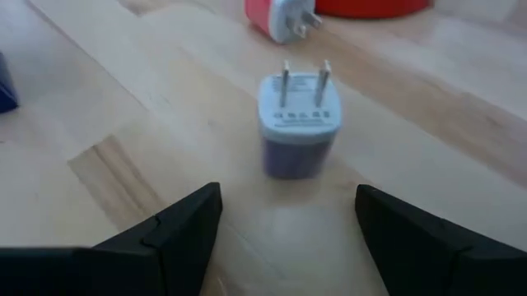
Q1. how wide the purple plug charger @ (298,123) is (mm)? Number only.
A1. 28

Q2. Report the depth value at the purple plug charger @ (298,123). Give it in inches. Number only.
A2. 3.5

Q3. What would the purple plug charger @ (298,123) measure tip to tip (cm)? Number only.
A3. 4.3

